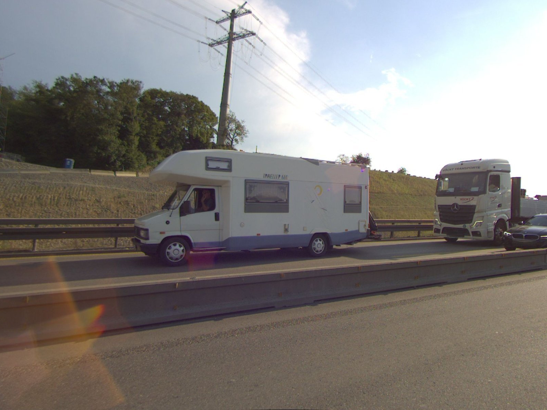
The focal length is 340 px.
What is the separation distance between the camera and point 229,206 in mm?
8497

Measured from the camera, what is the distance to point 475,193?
13.7 meters

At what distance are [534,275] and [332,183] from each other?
17.7 feet

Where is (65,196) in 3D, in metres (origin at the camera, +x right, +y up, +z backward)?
(-34.00, 1.25, -56.85)

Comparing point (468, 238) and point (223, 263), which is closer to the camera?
point (223, 263)

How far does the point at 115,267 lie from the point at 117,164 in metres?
77.9

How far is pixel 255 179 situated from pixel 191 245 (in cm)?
225

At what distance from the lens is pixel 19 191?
54481mm

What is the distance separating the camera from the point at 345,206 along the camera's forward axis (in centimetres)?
1027

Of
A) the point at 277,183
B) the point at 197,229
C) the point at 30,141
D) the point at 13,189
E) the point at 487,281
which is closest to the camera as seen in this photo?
the point at 487,281

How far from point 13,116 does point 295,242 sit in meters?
94.8

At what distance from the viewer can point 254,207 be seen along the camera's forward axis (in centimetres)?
880

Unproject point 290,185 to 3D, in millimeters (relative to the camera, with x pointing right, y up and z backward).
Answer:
(483, 526, -9346)

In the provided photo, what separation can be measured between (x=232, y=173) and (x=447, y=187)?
10921mm

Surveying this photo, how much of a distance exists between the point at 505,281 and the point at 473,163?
29.4 feet

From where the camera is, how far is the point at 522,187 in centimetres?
1532

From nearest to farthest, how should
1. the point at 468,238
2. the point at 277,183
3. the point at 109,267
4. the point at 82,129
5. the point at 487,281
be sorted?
1. the point at 487,281
2. the point at 109,267
3. the point at 277,183
4. the point at 468,238
5. the point at 82,129

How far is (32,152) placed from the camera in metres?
79.5

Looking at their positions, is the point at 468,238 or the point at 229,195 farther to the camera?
the point at 468,238

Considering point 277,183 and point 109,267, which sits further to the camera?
point 277,183

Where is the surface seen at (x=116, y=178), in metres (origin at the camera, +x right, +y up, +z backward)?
(-30.21, 4.88, -66.53)

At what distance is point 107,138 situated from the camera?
243ft

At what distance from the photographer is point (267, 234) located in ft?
29.5
